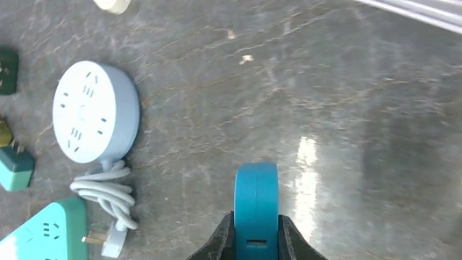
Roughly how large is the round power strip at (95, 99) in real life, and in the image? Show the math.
True size ≈ 9.2 cm
Endpoints: (95, 62), (95, 160)
Size in the image = 160 − 62 = 98 px
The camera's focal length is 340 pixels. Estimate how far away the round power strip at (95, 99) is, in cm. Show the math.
Depth = focal length × true size / size in the image = 340 × 9.2 / 98 = 31.9 cm
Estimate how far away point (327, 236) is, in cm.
26.6
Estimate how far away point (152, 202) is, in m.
0.35
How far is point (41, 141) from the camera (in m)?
0.42
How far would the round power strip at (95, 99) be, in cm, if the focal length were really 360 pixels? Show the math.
Depth = focal length × true size / size in the image = 360 × 9.2 / 98 = 33.8 cm
